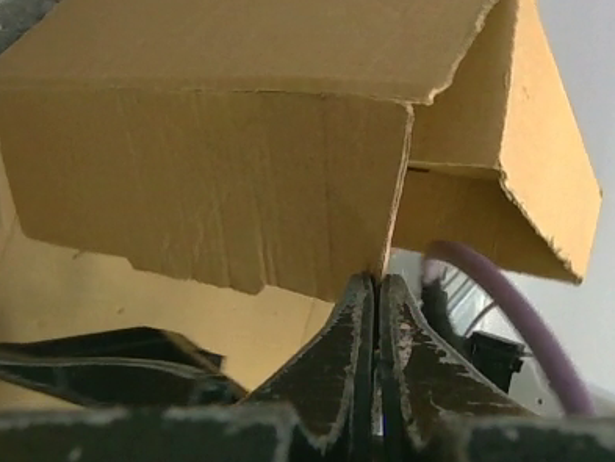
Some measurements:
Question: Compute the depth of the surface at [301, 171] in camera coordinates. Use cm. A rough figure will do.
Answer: 16 cm

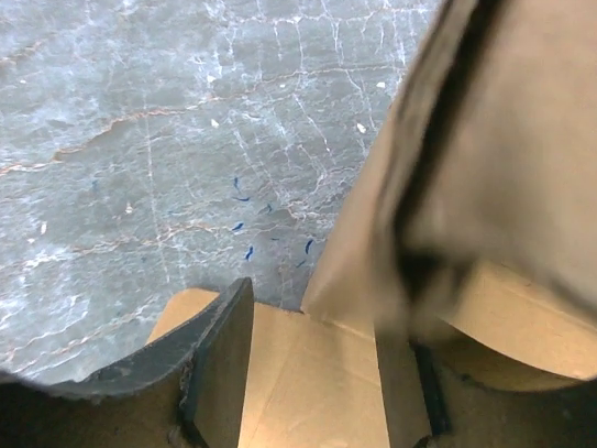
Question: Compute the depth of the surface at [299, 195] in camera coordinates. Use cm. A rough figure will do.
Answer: 21 cm

